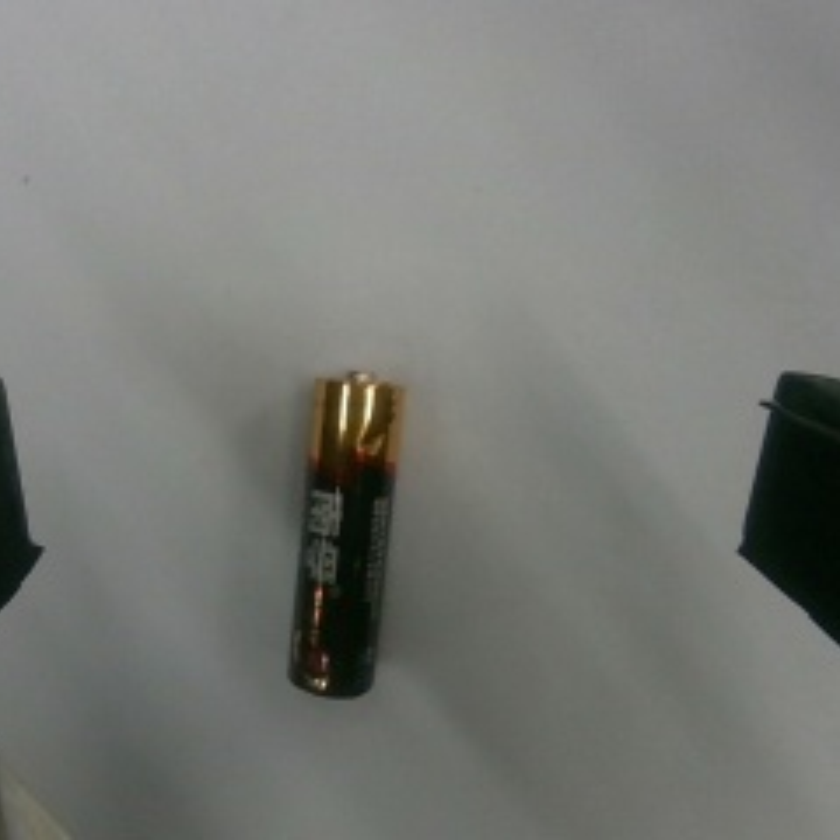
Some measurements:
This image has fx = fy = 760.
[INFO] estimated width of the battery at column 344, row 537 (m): 0.013
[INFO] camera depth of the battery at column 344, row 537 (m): 0.116
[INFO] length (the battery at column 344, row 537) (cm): 5.0
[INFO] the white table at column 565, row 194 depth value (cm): 12.3
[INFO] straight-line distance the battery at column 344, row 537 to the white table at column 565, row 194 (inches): 2.6
